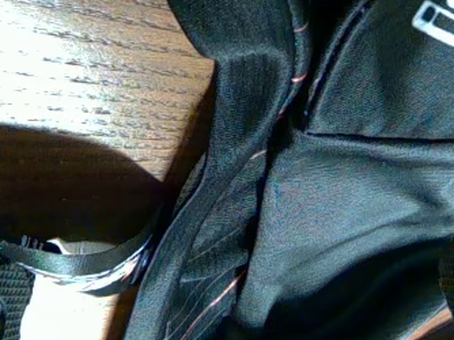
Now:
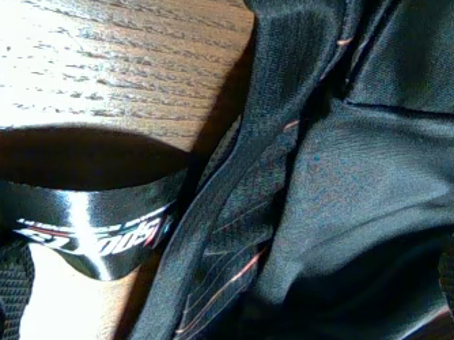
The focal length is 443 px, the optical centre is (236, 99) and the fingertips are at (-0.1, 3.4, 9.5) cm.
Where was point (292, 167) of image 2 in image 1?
[262, 195]
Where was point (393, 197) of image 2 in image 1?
[365, 217]
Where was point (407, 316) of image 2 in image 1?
[385, 334]
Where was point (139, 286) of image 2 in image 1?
[118, 320]
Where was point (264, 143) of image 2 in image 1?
[231, 174]
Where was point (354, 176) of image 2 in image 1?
[323, 199]
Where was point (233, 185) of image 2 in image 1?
[204, 214]
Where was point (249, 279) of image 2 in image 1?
[228, 304]
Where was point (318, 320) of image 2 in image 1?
out of view
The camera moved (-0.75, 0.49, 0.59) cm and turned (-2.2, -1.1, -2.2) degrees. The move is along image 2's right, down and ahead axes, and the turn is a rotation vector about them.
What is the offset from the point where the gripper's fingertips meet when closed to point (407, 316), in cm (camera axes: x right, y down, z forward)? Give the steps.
In image 1: (385, 334)
Lens distortion: small
Without the rotation = (385, 334) rotated by (2.2, 1.1, 2.2) degrees = (383, 320)
Disparity in x = 383 − 407 = -24 px
Pixels from centre = 383 − 236 = 147 px
Depth = (focal length × move right − pixels from centre × move ahead) ÷ disparity = (443 × (-0.75) − 147 × 0.59) ÷ (-24) = (-332.25 − 86.73) ÷ (-24) = -418.98 ÷ (-24) = 17.5 cm
Right of the camera = (x − centre x) × depth ÷ focal length = (407 − 236) × 17.5 ÷ 443 = 6.8 cm
Down from the camera = (y − centre y) × depth ÷ focal length = (316 − 99) × 17.5 ÷ 443 = 8.6 cm
From the fingertips = (right, down, depth) − fingertips = (6.8, 8.6, 17.5) − (-0.1, 3.4, 9.5) = (6.9, 5.2, 8.0) cm
If I closed now, would that point be between the fingertips? no
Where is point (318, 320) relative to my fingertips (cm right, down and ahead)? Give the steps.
In image 1: out of view, so can't triangulate
Depth by eye ≈ 17.1 cm
Right of the camera = (x − centre x) × depth ÷ focal length = (318 − 236) × 17.1 ÷ 443 = 3.2 cm
Down from the camera = (y − centre y) × depth ÷ focal length = (320 − 99) × 17.1 ÷ 443 = 8.5 cm
From the fingertips = (right, down, depth) − fingertips = (3.2, 8.5, 17.1) − (-0.1, 3.4, 9.5) = (3.3, 5.1, 7.6) cm
If I closed now, would that point be between the fingertips? no
